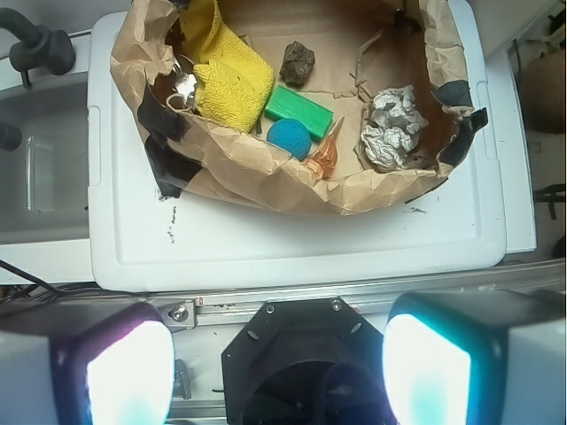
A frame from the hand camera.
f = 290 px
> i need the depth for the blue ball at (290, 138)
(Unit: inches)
It's 10 inches away.
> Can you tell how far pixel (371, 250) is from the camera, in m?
It's roughly 0.27 metres from the lens.
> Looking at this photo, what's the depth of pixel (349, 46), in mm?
Somewhere near 290 millimetres.
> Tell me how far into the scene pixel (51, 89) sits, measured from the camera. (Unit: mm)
351 millimetres.
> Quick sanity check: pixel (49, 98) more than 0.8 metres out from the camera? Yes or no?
No
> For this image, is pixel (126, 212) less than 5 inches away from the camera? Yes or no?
No
